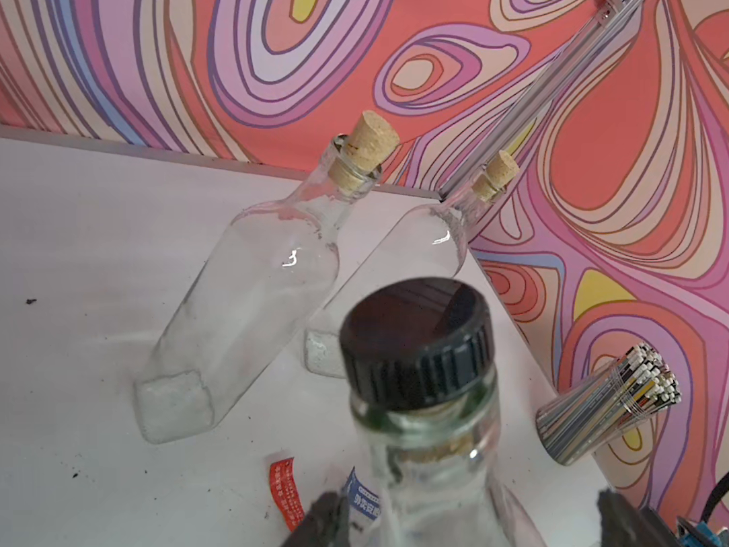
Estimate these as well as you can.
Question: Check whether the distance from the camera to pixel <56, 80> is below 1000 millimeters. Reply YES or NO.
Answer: YES.

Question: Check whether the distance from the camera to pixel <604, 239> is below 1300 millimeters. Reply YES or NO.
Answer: YES.

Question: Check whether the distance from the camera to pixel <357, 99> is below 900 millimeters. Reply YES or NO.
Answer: YES.

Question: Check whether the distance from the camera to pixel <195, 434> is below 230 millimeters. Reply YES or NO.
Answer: NO.

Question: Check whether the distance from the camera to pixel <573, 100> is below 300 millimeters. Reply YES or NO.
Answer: NO.

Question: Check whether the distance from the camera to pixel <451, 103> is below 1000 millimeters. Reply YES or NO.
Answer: YES.

